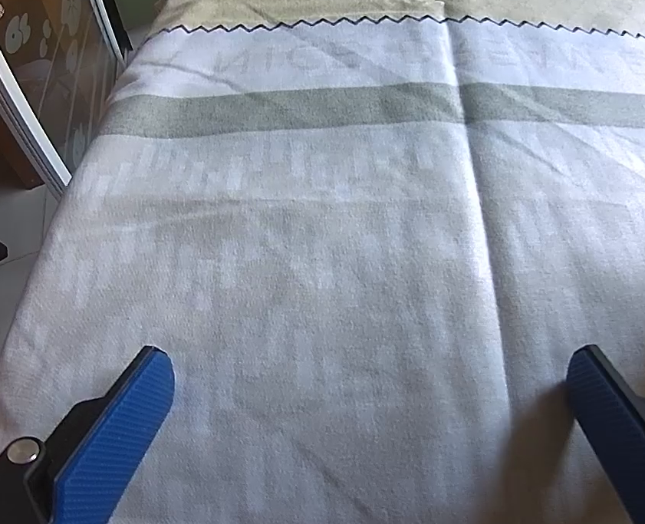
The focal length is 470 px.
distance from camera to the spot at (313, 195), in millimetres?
147 millimetres.
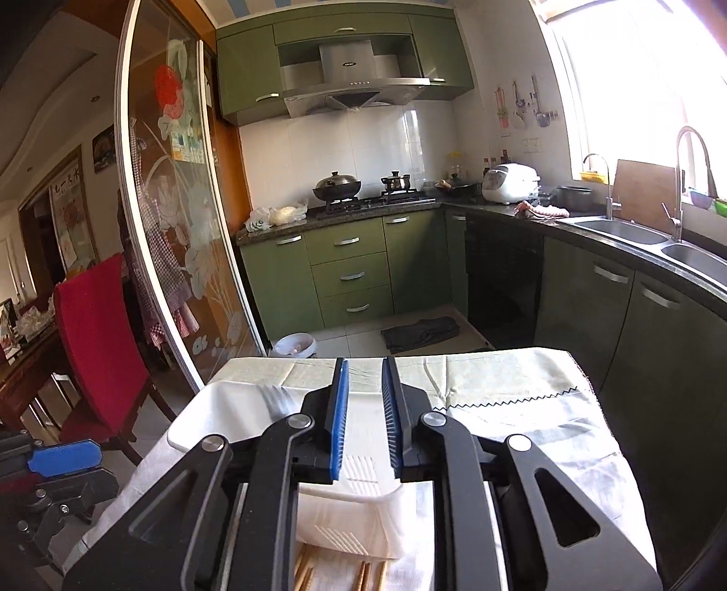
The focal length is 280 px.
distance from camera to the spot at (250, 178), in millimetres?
1883 millimetres.
